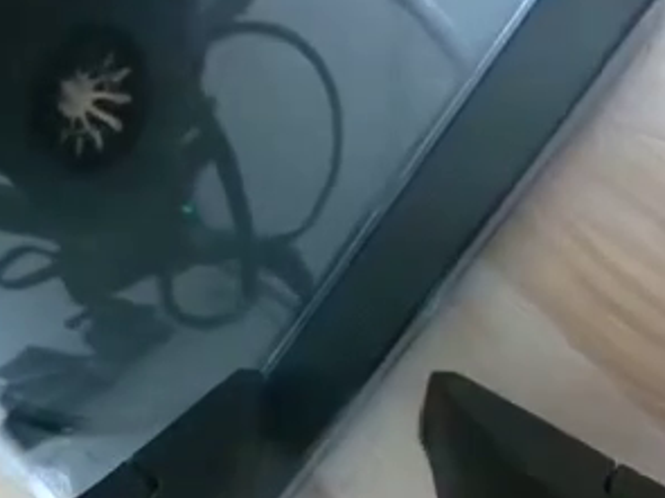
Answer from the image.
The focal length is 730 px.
Estimate how far from the lens the spot at pixel (517,273) is.
A: 349 mm
B: 192 mm
C: 106 mm
Answer:
C
Estimate how far from the lens the spot at pixel (39,43) is.
A: 490 mm
B: 320 mm
C: 137 mm
D: 210 mm
Answer:
C
Estimate how far from the lens the spot at pixel (208,228) is.
A: 122 mm
B: 69 mm
Answer:
A
Estimate how far from the lens the spot at pixel (625,136) is.
A: 102 mm
B: 55 mm
C: 190 mm
D: 354 mm
Answer:
A
Estimate how far from the lens the spot at pixel (465,463) is.
A: 90 mm
B: 162 mm
C: 292 mm
Answer:
A
Estimate how far from the lens the spot at pixel (643,86) is.
A: 47 mm
B: 21 mm
C: 102 mm
Answer:
C
